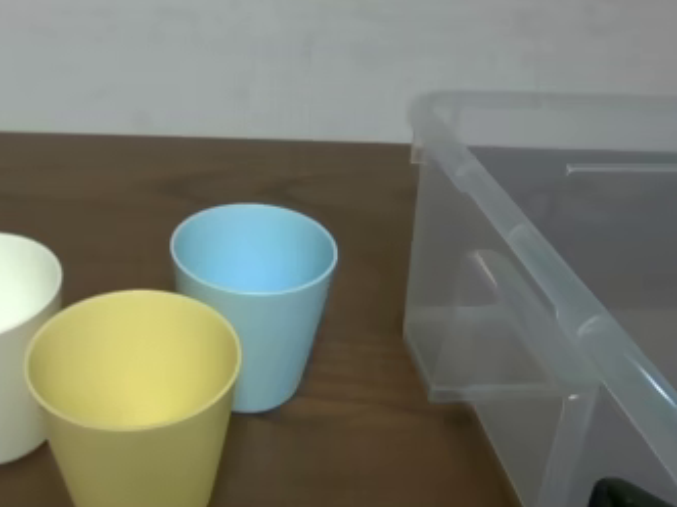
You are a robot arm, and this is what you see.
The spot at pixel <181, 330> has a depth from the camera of 0.263 m.
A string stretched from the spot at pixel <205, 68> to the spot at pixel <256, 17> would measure 0.060 m.
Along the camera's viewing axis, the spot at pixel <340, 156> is 0.597 m out.
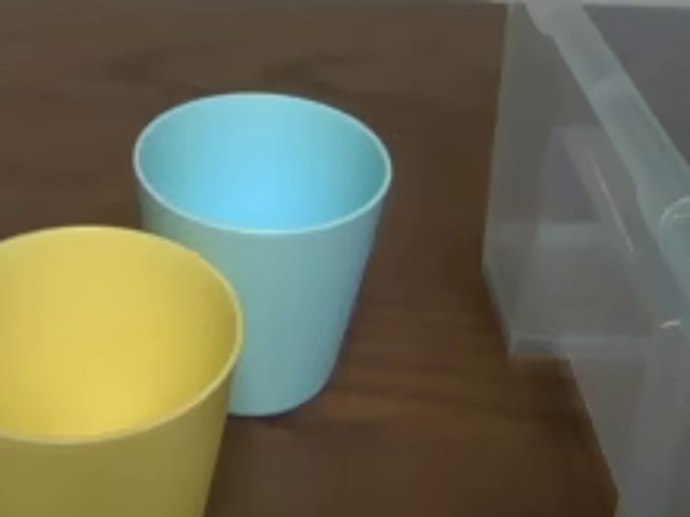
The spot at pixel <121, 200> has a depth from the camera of 0.422 m.
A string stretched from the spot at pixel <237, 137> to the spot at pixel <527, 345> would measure 0.127 m.
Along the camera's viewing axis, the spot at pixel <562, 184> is 0.305 m out.
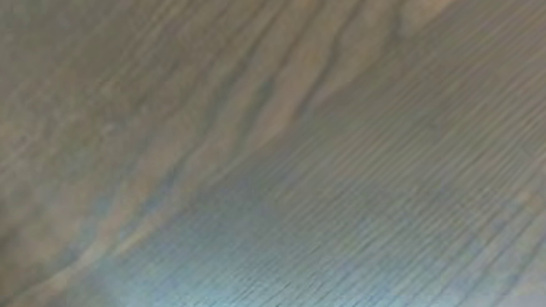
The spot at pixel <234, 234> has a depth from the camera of 0.329 m.
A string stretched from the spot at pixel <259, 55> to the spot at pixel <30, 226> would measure 0.175 m.
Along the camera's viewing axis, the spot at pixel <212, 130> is 0.324 m out.
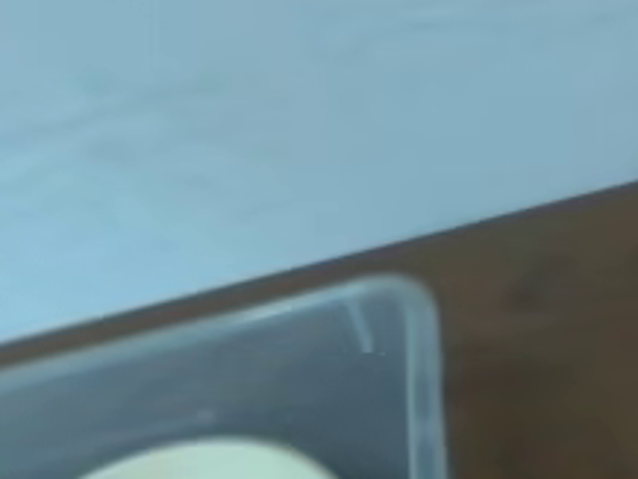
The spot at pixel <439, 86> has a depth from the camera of 0.564 m.
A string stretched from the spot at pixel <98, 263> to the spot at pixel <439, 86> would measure 0.250 m.
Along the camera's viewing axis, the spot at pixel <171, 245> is 0.635 m out.
